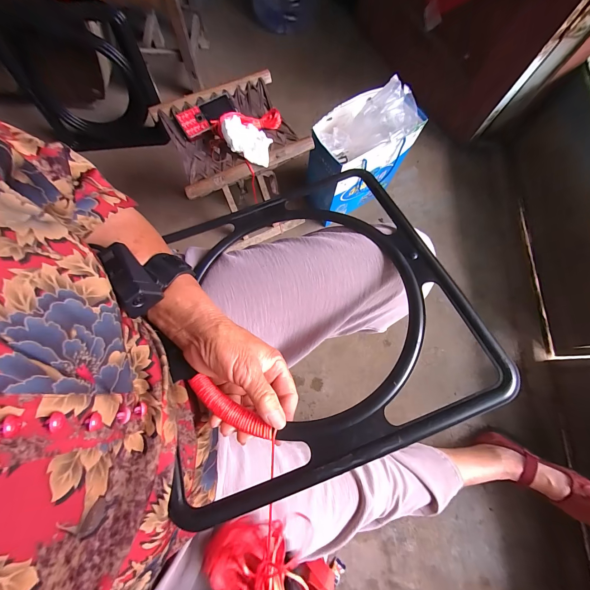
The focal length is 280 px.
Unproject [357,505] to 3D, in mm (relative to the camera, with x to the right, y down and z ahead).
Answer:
(96, 326, 440)

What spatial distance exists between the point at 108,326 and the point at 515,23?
42.32 inches

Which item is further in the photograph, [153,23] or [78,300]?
[153,23]

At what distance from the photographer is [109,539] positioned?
19.6cm

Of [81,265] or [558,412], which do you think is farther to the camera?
[558,412]

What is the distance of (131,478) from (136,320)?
13.0 centimetres

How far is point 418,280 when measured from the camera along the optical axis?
30.5 cm

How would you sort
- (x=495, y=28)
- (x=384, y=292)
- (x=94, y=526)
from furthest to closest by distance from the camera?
(x=495, y=28)
(x=384, y=292)
(x=94, y=526)

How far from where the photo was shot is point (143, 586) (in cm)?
25.3

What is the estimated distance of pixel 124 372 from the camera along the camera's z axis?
223 millimetres

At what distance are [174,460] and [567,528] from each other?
94.1 cm

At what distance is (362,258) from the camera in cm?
33.0

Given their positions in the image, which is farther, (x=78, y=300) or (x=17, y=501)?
(x=78, y=300)

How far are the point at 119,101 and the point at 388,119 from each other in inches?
35.55

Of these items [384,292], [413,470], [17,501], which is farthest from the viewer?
[413,470]

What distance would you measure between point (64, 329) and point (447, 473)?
2.231 ft

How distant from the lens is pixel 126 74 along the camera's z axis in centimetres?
82.5

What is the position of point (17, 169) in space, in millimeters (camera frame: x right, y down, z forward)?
(-218, -99, 223)

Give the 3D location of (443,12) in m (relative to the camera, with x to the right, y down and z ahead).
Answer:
(0.431, -0.821, 0.824)

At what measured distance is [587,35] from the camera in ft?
2.080

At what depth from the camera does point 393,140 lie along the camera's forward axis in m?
0.635

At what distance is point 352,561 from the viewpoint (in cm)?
66.8

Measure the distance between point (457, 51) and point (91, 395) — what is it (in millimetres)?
1204
